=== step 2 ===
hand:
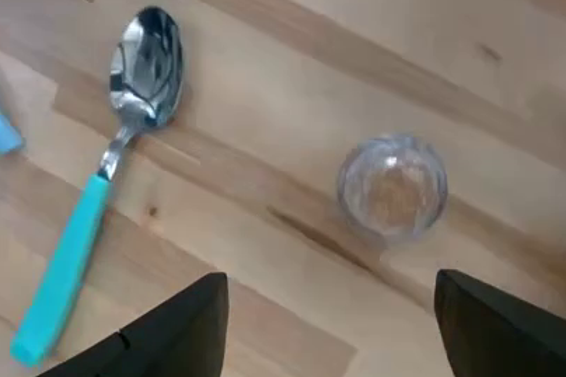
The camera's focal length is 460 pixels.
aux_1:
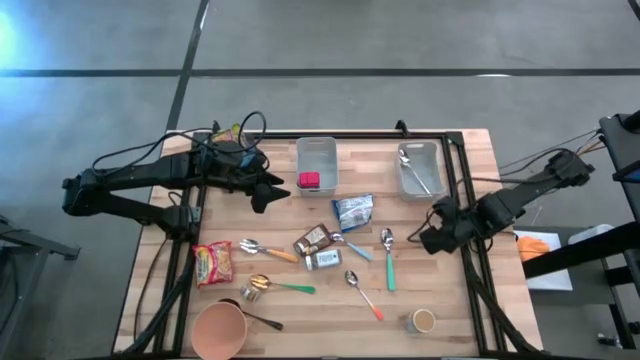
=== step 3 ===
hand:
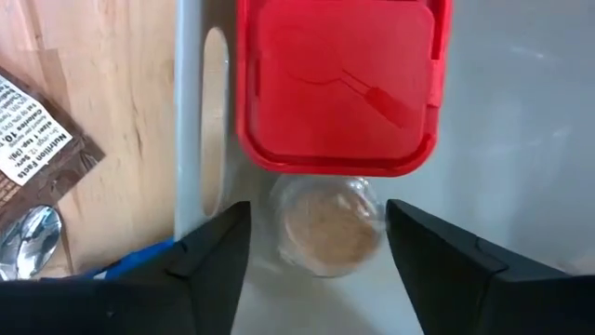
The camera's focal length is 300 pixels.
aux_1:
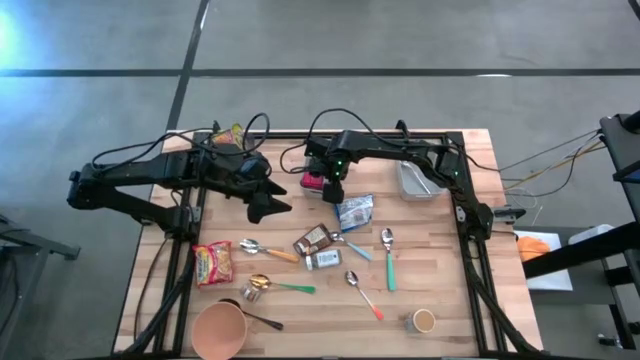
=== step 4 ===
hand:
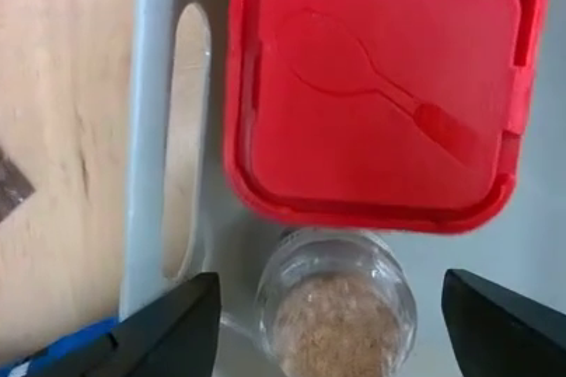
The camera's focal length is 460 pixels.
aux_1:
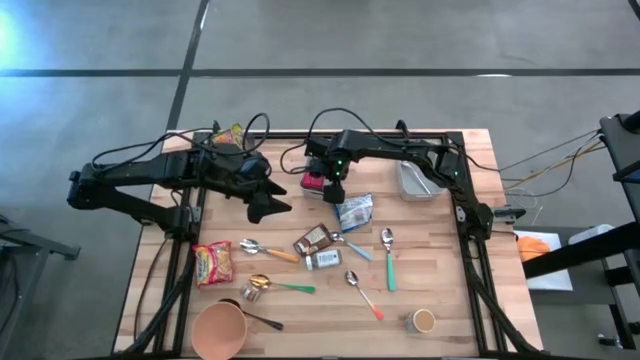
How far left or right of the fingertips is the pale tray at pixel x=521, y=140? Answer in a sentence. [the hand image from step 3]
For the fingers to line up with the pale tray at pixel x=521, y=140, the hand should shift 10.0 centimetres right.
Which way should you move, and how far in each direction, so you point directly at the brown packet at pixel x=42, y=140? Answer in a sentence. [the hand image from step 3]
The sideways and vertical offset from the gripper's axis to the brown packet at pixel x=42, y=140 is 14.4 centimetres left and 1.3 centimetres up.
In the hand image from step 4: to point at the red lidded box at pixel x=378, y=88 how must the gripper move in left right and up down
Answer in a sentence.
Aiming the tool tip at the red lidded box at pixel x=378, y=88 without moving forward requires 0.2 centimetres right and 5.0 centimetres up.
